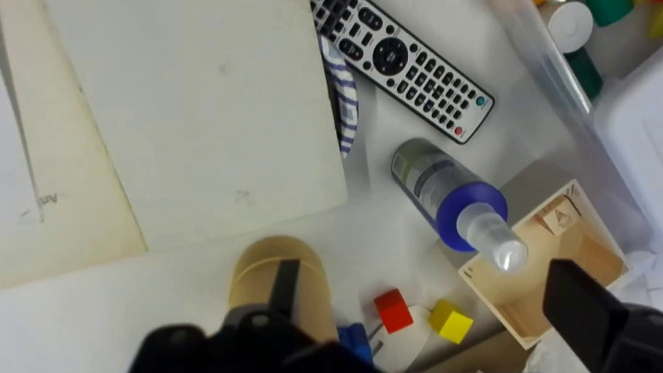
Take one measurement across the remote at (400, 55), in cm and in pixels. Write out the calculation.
Actual size ≈ 4.9 cm
Endpoints: (378, 85), (415, 37)
Apparent size = sqrt((415 - 378)^2 + (85 - 37)^2) = 61 px
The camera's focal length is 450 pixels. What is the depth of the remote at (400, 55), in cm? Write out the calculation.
Distance = focal length * actual size / apparent size = 450 * 4.9 / 61 = 36.1 cm
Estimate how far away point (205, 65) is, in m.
0.340
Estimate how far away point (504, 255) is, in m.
0.264
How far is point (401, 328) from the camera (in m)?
0.466
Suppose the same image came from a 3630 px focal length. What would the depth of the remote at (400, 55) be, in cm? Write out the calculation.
Distance = focal length * actual size / apparent size = 3630 * 4.9 / 61 = 291.6 cm
